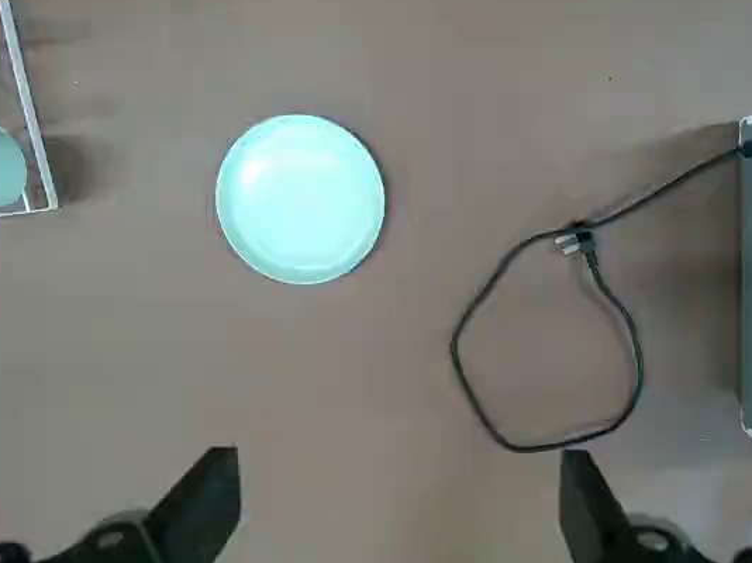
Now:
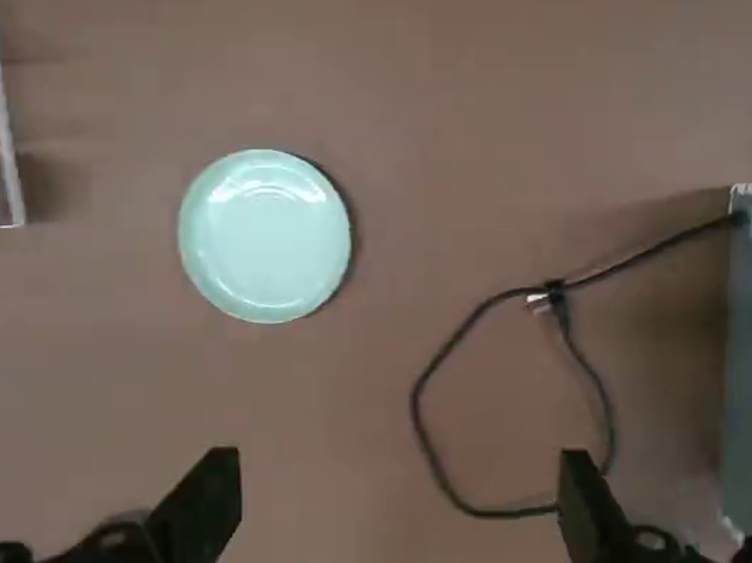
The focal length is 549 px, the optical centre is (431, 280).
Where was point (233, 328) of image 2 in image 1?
[275, 293]
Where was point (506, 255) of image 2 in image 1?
[532, 201]
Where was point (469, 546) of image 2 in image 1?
[516, 479]
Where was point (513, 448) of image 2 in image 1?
[549, 384]
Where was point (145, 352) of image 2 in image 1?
[190, 324]
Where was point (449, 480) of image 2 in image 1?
[492, 420]
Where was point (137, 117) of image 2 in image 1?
[163, 92]
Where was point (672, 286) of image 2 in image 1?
[688, 218]
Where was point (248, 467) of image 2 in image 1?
[299, 427]
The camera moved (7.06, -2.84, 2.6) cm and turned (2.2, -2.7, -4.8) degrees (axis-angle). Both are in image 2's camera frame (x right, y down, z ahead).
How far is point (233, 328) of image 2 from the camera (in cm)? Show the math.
Same point in image 1: (275, 293)
Lens distortion: small
Corrected for the turn = (275, 293) rotated by (-2.2, 2.7, 4.8) degrees = (301, 302)
Shift in x = 301 - 233 = 68 px
Pixels from centre = 301 - 431 = -130 px
Depth = (focal length * move right - pixels from centre * move ahead) / shift = (549 * 7.06 - (-130) * 2.6) / 68 = (3875.94 - (-338)) / 68 = 4213.94 / 68 = 62.0 cm
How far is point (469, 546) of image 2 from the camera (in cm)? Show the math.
Same point in image 1: (516, 479)
Lens distortion: small
Corrected for the turn = (516, 479) rotated by (-2.2, 2.7, 4.8) degrees = (526, 513)
Shift in x = 526 - 469 = 57 px
Pixels from centre = 526 - 431 = 95 px
Depth = (focal length * move right - pixels from centre * move ahead) / shift = (549 * 7.06 - 95 * 2.6) / 57 = (3875.94 - 247) / 57 = 3628.94 / 57 = 63.7 cm
